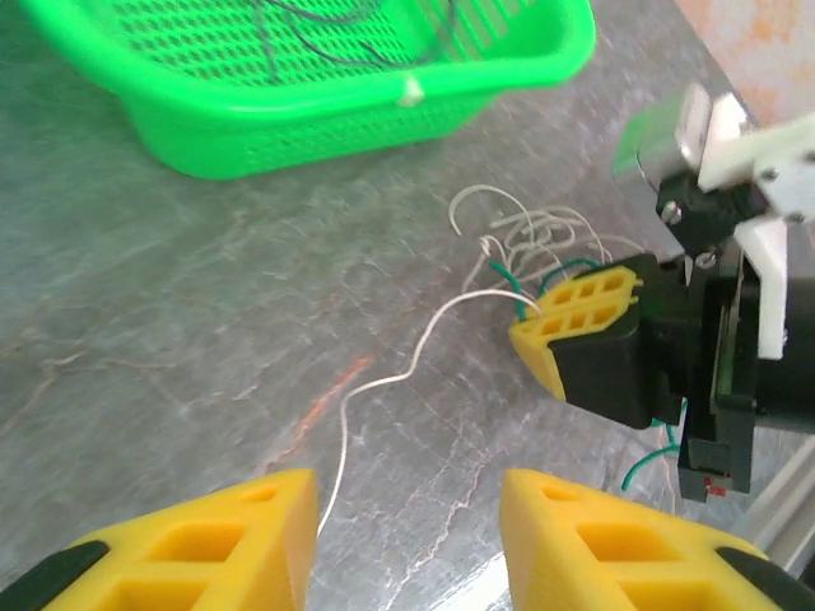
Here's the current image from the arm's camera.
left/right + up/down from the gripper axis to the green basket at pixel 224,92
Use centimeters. left: 5.9 cm, up: 6.4 cm
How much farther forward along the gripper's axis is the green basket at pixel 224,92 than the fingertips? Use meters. roughly 0.102 m
